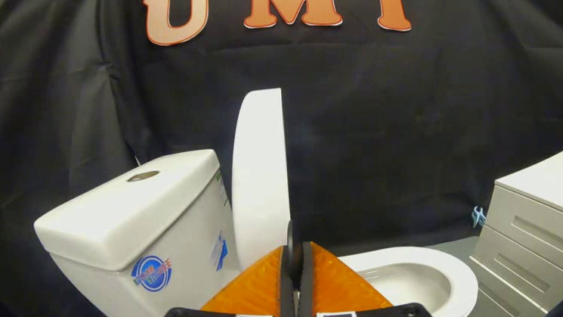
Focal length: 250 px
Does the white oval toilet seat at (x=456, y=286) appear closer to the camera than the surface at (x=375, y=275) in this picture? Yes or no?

yes

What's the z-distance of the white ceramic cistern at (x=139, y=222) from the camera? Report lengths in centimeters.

approx. 20.8 centimeters

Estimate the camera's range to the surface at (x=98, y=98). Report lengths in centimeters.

approx. 80.8 centimeters

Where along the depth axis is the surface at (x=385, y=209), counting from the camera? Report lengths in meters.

approx. 1.050 meters

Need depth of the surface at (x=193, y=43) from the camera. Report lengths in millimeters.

approx. 819 millimeters

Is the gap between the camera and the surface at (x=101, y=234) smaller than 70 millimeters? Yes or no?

no

